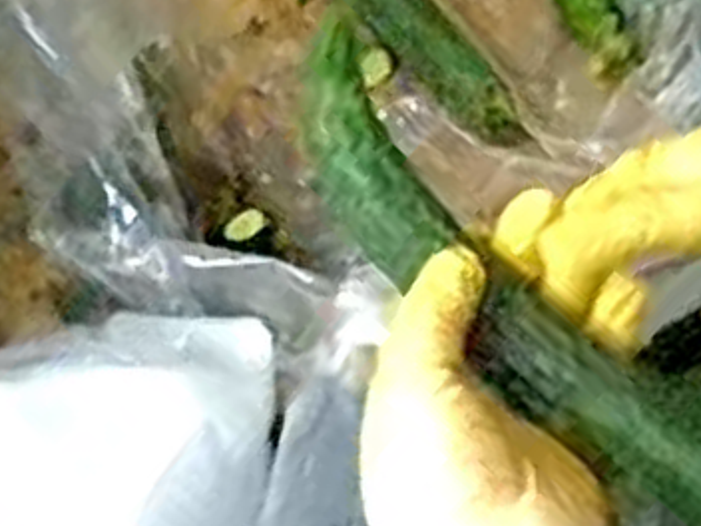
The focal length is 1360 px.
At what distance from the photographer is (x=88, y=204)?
0.748 metres

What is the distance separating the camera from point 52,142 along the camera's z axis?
0.751 meters

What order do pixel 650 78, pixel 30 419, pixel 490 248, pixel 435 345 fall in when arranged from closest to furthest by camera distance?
pixel 435 345
pixel 490 248
pixel 30 419
pixel 650 78

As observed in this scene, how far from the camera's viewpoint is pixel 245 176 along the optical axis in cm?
84.9

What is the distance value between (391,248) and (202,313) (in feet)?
1.051

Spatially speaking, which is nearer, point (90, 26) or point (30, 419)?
point (30, 419)

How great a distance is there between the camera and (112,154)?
74.8cm

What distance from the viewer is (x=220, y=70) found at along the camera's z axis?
0.806 m

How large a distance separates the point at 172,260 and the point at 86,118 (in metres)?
0.090

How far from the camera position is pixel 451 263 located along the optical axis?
0.432 m

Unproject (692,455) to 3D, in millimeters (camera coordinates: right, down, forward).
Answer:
(101, 57, 397)

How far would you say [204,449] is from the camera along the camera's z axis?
640mm

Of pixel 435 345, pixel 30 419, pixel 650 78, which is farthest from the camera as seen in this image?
pixel 650 78

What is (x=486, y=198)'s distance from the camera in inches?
29.71

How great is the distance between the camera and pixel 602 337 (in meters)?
0.445

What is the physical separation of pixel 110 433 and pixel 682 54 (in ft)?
1.185

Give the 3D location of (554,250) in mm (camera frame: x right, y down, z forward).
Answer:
(68, -4, 448)

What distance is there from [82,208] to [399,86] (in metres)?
0.192

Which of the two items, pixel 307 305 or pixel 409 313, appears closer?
pixel 409 313

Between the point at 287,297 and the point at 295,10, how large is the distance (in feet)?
0.598

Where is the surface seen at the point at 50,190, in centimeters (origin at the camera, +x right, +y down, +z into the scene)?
(-16.4, -4.0, 74.8)

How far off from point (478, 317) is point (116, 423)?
288mm

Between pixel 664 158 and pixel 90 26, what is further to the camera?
pixel 90 26
